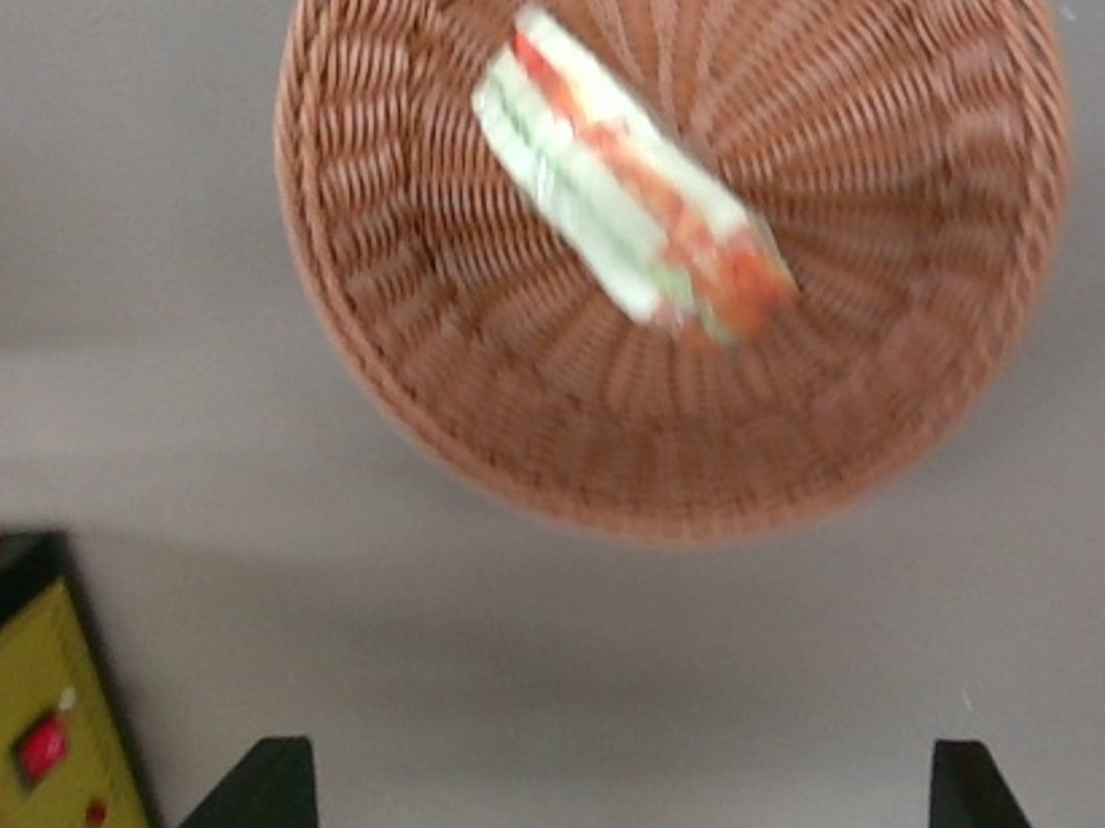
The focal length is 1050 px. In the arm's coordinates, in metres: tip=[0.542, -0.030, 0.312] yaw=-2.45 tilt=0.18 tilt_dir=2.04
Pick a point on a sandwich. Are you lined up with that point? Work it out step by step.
Sandwich: pixel (635, 181)
Spot straight below the gripper: (705, 296)
Error right in the picture: about -0.018 m
Error up in the picture: about 0.063 m
Picture right, in the arm's axes = (cos(yaw), sin(yaw)) = (cos(-2.45), sin(-2.45)) = (-0.770, -0.638)
Picture up, in the arm's axes = (-sin(yaw), cos(yaw)) = (0.638, -0.770)
Move = error right * picture right + error up * picture up = -0.018 * (-0.770, -0.638) + 0.063 * (0.638, -0.770) = (0.054, -0.037) m
Target = tip + move = (0.542, -0.030) + (0.054, -0.037) = (0.596, -0.067) m
Length of the move = sqrt(0.054^2 + (-0.037)^2) = 0.065 m
Lined up (within 0.02 m)? 0.065 >= 0.02, so no
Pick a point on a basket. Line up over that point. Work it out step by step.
Basket: pixel (915, 326)
Spot straight below the gripper: (705, 296)
Error right in the picture: about 0.088 m
Error up in the picture: about -0.008 m
Picture right, in the arm's axes = (cos(yaw), sin(yaw)) = (cos(-2.45), sin(-2.45)) = (-0.770, -0.638)
Picture up, in the arm's axes = (-sin(yaw), cos(yaw)) = (0.638, -0.770)
Move = error right * picture right + error up * picture up = 0.088 * (-0.770, -0.638) + (-0.008) * (0.638, -0.770) = (-0.073, -0.050) m
Target = tip + move = (0.542, -0.030) + (-0.073, -0.050) = (0.469, -0.080) m
Length of the move = sqrt((-0.073)^2 + (-0.050)^2) = 0.088 m
Lined up already (within 0.02 m)? 0.088 >= 0.02, so no
